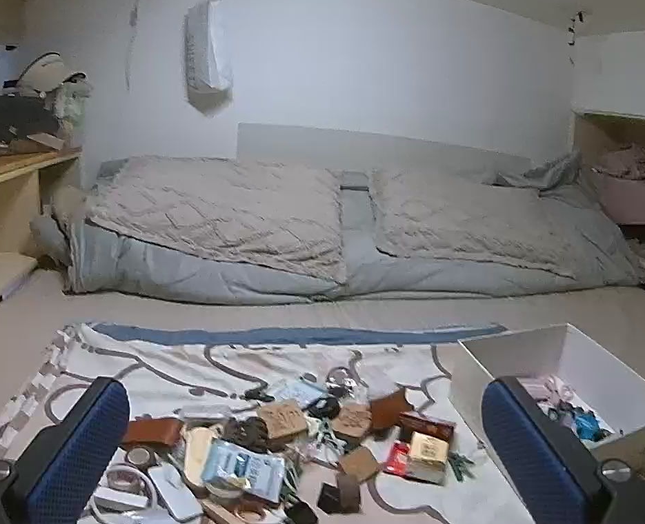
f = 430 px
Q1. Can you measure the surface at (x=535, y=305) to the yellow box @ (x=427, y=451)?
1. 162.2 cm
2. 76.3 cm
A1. 2

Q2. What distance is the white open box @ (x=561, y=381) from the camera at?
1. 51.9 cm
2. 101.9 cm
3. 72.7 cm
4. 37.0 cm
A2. 3

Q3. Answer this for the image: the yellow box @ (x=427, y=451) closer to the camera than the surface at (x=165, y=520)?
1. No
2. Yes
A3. 1

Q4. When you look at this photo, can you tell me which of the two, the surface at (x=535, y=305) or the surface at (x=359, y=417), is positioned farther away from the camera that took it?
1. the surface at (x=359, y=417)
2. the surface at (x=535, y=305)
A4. 2

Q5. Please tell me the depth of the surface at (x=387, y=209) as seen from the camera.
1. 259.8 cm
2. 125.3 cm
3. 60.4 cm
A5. 2

